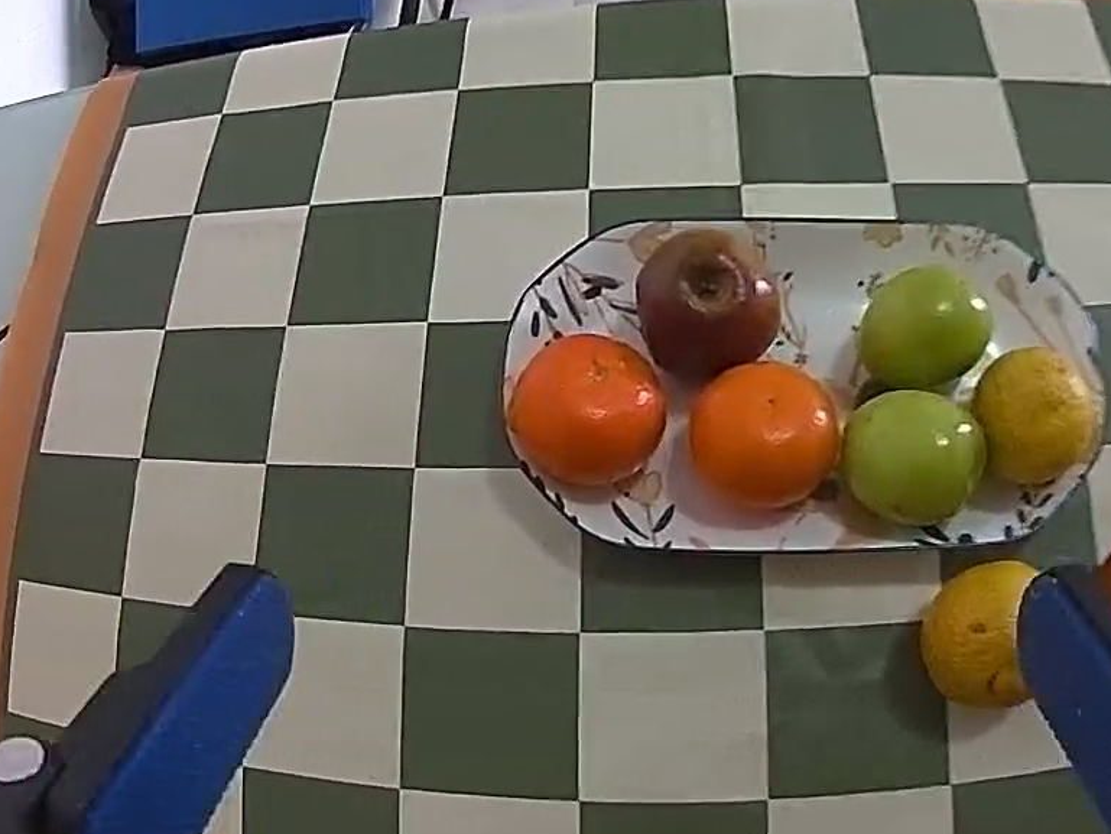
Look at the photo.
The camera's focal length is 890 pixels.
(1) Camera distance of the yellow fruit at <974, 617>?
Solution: 30.3cm
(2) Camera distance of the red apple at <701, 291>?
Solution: 36.2cm
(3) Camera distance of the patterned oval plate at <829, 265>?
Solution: 41.5cm
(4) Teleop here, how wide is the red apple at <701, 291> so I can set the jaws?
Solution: 5.7cm
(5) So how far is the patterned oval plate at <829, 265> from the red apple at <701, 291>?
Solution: 8.4cm
